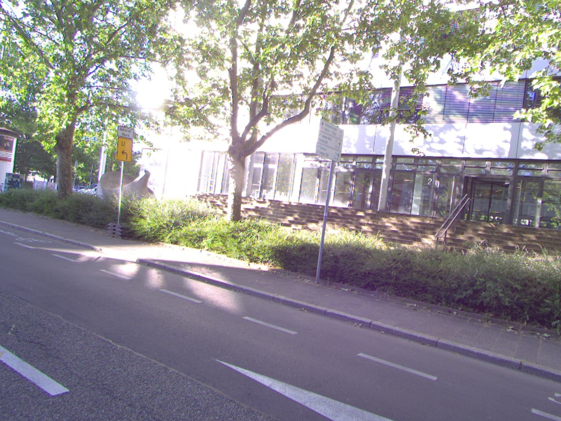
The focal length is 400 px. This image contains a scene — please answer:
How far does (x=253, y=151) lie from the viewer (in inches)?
476

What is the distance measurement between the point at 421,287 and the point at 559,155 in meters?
13.9

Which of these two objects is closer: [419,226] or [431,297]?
[431,297]

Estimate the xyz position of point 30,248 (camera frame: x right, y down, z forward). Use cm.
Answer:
(-607, 89, 1041)

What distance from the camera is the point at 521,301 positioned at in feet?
22.4

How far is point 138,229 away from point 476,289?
10.3 m

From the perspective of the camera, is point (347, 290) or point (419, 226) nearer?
point (347, 290)

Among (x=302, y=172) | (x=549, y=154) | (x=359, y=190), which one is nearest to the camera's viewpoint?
(x=549, y=154)

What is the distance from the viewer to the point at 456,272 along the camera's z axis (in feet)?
25.1

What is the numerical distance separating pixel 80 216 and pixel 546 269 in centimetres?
1542

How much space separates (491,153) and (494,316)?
46.2ft

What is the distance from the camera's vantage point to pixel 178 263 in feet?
33.0

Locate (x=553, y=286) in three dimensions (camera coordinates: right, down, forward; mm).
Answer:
(4805, 1285, 6590)

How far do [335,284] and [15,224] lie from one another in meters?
12.1

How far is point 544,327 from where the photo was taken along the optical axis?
6.63 metres

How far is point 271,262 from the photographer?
1043 cm

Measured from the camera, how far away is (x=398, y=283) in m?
8.33

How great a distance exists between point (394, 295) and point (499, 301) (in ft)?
6.72

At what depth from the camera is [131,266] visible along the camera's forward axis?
9.59 meters

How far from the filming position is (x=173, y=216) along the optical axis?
13.5m

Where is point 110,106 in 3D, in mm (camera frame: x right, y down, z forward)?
(-7669, -4533, 19240)

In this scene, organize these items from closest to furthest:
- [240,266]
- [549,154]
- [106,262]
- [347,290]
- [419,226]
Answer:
1. [347,290]
2. [106,262]
3. [240,266]
4. [419,226]
5. [549,154]

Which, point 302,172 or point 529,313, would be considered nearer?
point 529,313
